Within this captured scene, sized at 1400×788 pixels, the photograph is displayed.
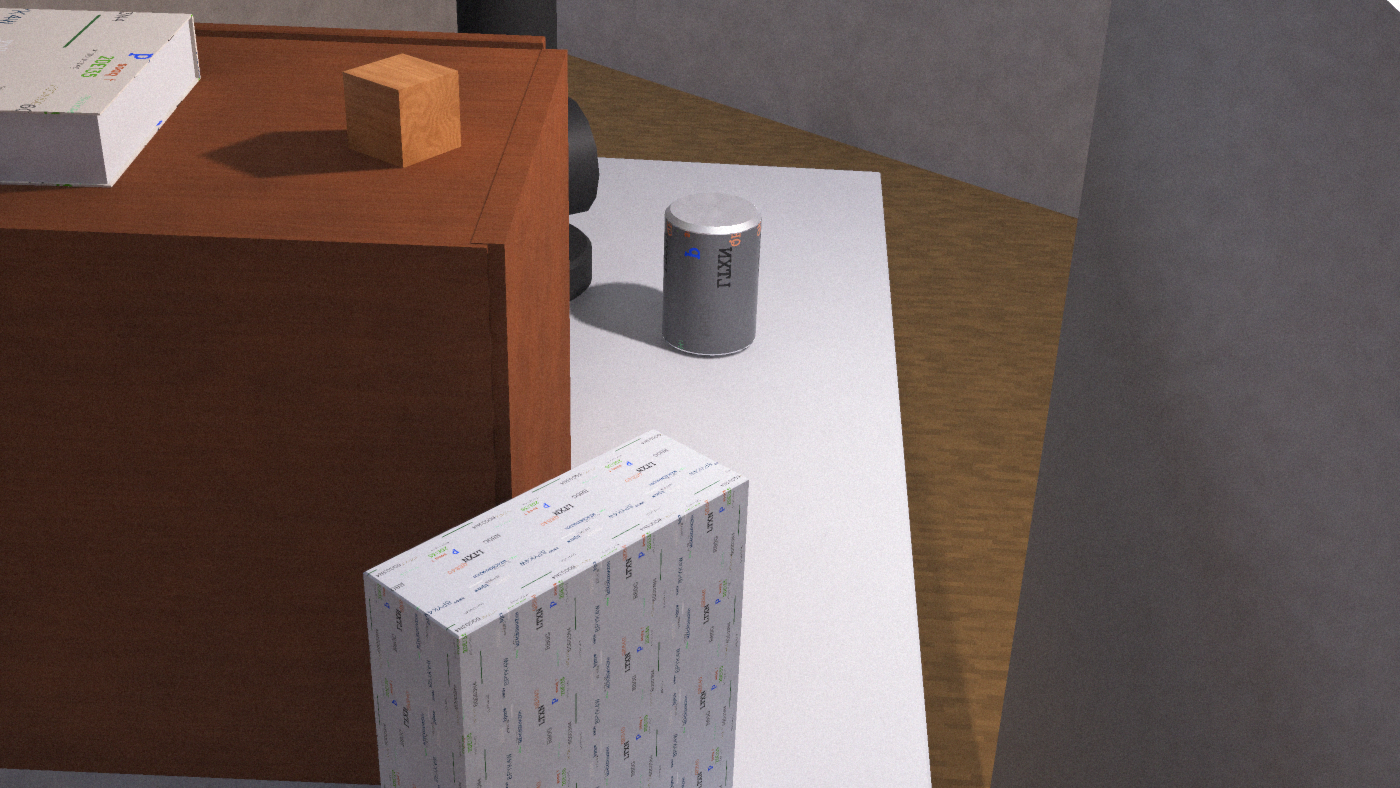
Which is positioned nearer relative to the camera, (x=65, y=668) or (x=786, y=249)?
(x=65, y=668)

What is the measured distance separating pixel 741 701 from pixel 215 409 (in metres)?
0.343

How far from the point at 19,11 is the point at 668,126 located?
3.472 metres

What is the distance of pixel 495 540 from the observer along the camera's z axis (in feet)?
2.283

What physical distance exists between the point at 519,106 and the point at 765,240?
0.636 m

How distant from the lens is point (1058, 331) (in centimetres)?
333.4

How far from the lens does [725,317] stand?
126.7 cm

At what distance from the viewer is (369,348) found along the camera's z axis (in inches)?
29.01

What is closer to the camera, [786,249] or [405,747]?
[405,747]

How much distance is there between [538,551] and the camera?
0.690 m

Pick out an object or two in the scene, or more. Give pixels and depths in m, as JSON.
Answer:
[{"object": "cube", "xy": [402, 109], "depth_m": 0.774}]

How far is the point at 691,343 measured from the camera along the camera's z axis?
127.9 centimetres

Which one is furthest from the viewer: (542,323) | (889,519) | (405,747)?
(889,519)

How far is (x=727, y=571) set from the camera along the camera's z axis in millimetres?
760

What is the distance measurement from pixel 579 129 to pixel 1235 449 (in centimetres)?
56.8

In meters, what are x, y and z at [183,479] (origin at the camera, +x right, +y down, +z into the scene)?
(-0.241, 0.040, 0.774)

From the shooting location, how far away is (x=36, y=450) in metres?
0.768

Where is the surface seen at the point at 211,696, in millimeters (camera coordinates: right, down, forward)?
(-247, 153, 837)
